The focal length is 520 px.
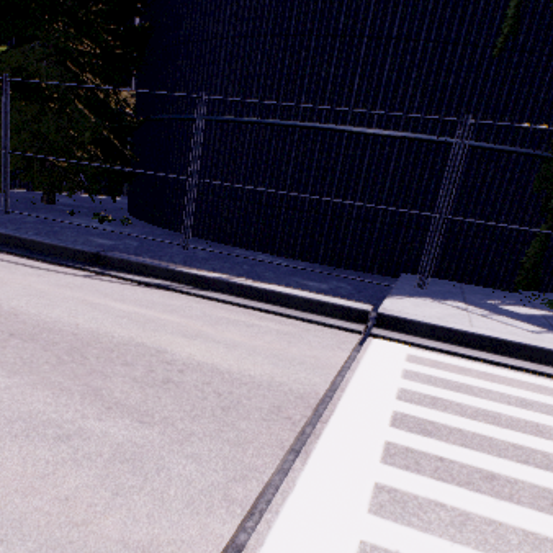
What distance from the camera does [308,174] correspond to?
1282 centimetres

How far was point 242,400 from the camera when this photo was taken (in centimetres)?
433

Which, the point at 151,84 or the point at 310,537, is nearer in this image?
the point at 310,537

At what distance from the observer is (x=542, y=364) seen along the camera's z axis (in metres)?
7.08

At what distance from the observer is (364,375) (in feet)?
18.3

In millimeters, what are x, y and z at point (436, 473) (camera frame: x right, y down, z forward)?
(1113, 1407, 3667)

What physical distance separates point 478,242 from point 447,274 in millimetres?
889

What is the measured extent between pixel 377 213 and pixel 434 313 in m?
4.68

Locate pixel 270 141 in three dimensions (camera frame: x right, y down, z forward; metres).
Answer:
(-0.23, -3.01, 13.13)

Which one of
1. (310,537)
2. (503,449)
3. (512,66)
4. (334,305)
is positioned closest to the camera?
(310,537)

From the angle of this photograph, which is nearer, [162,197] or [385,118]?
[385,118]

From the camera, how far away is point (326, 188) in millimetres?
12739

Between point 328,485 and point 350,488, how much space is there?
149 millimetres

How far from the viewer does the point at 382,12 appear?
1213cm

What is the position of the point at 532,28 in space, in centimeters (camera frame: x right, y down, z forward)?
(481, -458, 1194)

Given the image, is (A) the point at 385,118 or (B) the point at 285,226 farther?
(B) the point at 285,226

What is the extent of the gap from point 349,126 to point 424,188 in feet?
6.95

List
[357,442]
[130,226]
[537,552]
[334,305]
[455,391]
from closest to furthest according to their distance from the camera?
[537,552] → [357,442] → [455,391] → [334,305] → [130,226]

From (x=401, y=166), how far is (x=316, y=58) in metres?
2.97

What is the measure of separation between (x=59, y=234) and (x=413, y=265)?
7914 millimetres

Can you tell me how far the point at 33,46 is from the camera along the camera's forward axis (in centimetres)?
1686

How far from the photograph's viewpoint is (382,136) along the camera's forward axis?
12327mm

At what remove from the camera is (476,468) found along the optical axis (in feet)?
12.7
